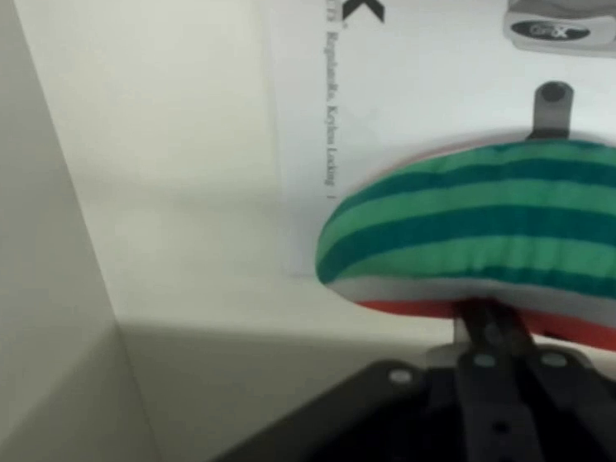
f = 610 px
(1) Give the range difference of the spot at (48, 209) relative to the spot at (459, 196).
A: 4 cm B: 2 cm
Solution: A
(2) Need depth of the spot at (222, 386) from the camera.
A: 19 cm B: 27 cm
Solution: B
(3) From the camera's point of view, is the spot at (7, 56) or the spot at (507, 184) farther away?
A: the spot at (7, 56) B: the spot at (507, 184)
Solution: A
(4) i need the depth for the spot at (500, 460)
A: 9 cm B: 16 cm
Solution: A
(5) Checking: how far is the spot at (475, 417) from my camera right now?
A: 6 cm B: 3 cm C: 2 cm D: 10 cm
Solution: D
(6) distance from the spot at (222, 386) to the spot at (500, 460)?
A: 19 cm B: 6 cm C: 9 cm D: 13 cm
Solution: A
